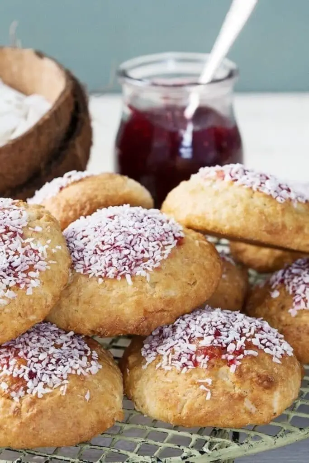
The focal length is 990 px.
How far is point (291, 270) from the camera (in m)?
0.511
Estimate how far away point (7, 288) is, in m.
0.432
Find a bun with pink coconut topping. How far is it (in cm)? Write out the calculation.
Position in the image: (212, 370)
Opposite edges: (122, 370), (301, 370)
Apparent span = 301 - 122 = 179 px
True span ≈ 8.1 cm
Distance from the camera = focal length * true span / apparent span = 990 * 8.1 / 179 = 44.8 cm
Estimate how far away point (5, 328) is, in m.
0.427
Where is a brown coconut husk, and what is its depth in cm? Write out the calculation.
Position in the image: (66, 150)
Opposite edges: (24, 199), (87, 100)
Apparent span = sqrt((87 - 24)^2 + (199 - 100)^2) = 117 px
True span ≈ 7.6 cm
Distance from the camera = focal length * true span / apparent span = 990 * 7.6 / 117 = 64.3 cm
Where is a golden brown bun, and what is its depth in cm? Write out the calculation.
Position in the image: (227, 390)
Opposite edges: (124, 388), (297, 392)
Apparent span = sqrt((297 - 124)^2 + (392 - 388)^2) = 173 px
True span ≈ 7.6 cm
Distance from the camera = focal length * true span / apparent span = 990 * 7.6 / 173 = 43.5 cm
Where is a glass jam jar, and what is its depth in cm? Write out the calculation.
Position in the image: (167, 122)
Opposite edges: (155, 205), (193, 54)
Apparent span = sqrt((193 - 155)^2 + (205 - 54)^2) = 156 px
True span ≈ 9.7 cm
Distance from the camera = focal length * true span / apparent span = 990 * 9.7 / 156 = 61.6 cm
